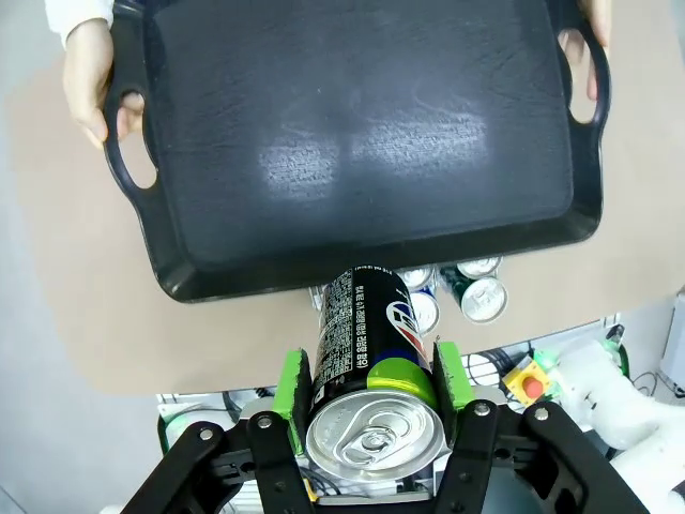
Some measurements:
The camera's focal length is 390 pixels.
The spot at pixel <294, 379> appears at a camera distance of 13.1 cm.
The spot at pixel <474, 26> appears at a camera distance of 27.9 cm.
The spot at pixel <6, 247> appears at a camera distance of 147.2 cm.
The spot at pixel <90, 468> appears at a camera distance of 187.4 cm.
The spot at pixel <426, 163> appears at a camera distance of 32.1 cm.
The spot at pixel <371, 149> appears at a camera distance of 31.9 cm.
